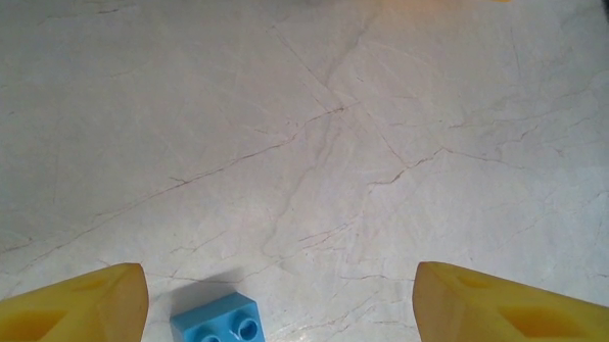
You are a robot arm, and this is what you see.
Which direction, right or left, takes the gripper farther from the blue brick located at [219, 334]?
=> right
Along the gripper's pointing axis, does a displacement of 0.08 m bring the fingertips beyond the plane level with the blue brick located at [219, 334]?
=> yes
